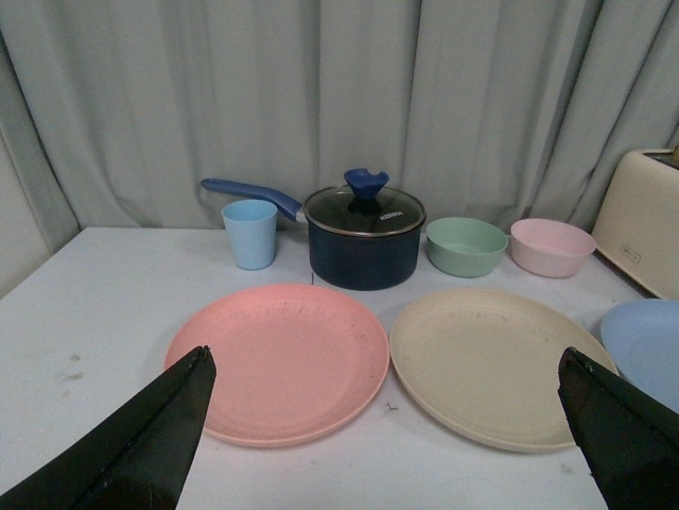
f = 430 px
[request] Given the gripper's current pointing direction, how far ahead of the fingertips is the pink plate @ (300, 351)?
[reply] 10.9 in.
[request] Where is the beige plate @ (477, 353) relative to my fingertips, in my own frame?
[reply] 5.7 in right, then 9.8 in down, then 10.8 in forward.
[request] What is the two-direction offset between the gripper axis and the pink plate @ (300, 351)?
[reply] 2.0 in left, then 9.8 in down.
